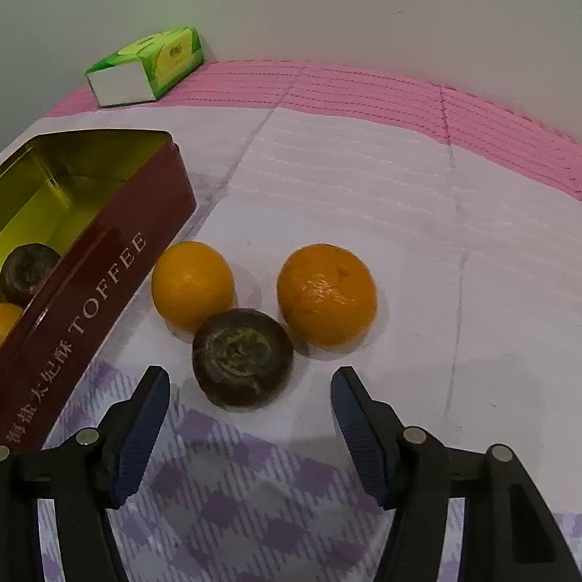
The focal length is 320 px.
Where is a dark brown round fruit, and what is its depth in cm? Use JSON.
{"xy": [241, 349], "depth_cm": 11.6}
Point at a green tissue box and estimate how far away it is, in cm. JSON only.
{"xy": [151, 65], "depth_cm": 28.0}
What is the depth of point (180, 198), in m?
0.176
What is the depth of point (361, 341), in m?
0.132
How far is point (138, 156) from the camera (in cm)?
18.9
